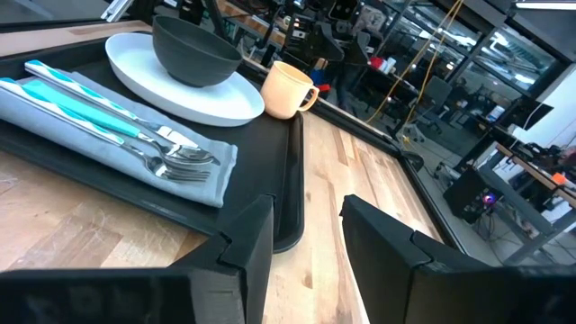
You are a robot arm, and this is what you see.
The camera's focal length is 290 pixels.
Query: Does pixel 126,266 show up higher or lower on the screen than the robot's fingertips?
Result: Lower.
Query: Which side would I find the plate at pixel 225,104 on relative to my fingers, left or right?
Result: Left.
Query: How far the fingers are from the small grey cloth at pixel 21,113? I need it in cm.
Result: 28.6 centimetres.
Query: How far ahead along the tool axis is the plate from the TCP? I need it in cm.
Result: 39.1 centimetres.
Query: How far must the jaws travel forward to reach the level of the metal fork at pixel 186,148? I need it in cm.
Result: 22.1 centimetres.
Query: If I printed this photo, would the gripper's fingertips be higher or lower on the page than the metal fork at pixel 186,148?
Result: Lower.
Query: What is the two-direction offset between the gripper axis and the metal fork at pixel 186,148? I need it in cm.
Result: Left by 12.4 centimetres / down by 5.0 centimetres.
